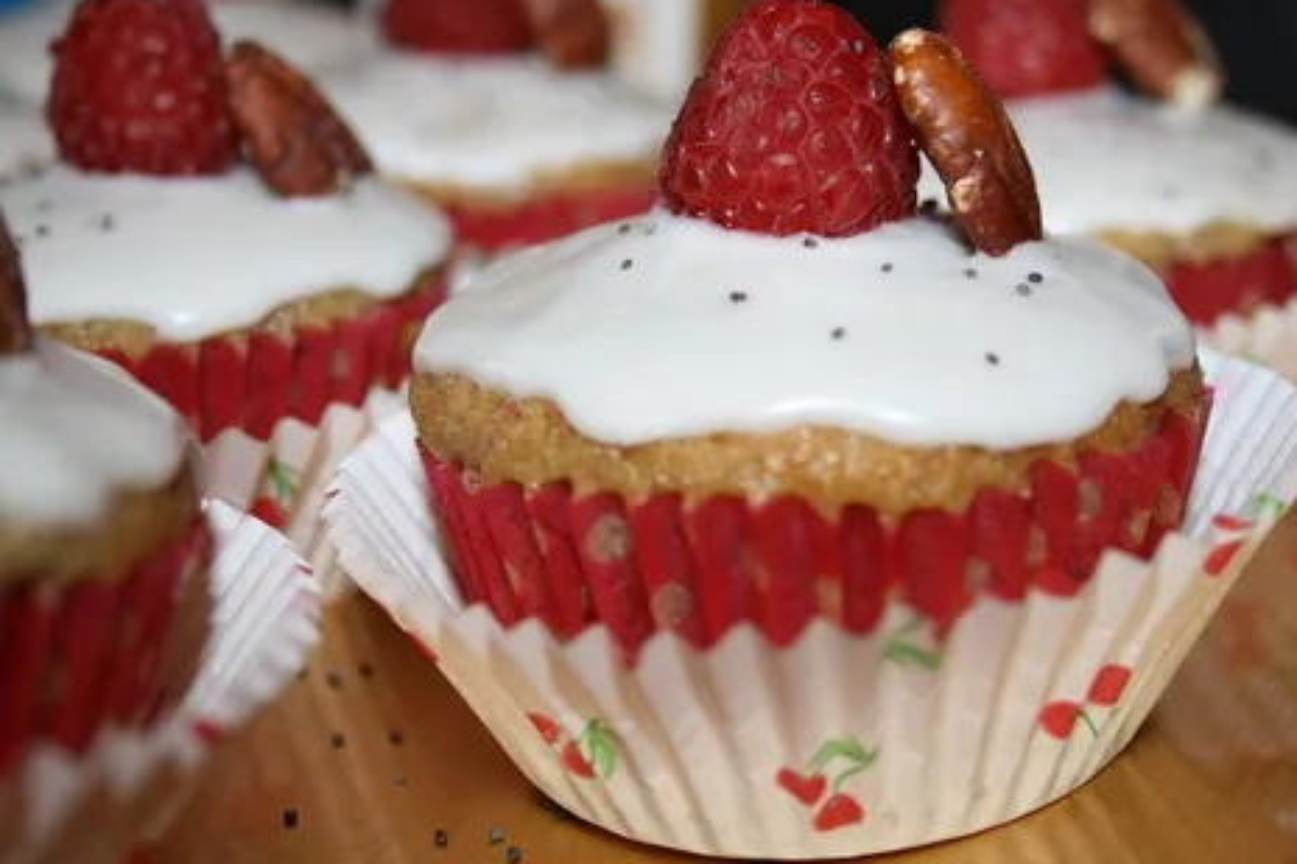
1. which is nearer, the pecan half at (968,144) or the blurred cupcake at (1144,138)
the pecan half
2. Estimate depth: the cupcake at (812,473). Measure in m.
about 0.241m
3. the depth at the surface at (806,426) in m?
about 0.241m
4. Quick one: depth of the red raspberry at (792,127) in m?
about 0.253m
5. Does the cupcake paper liner at (828,683) sit beyond the 0.14m mark from the camera? Reply YES or NO.
YES
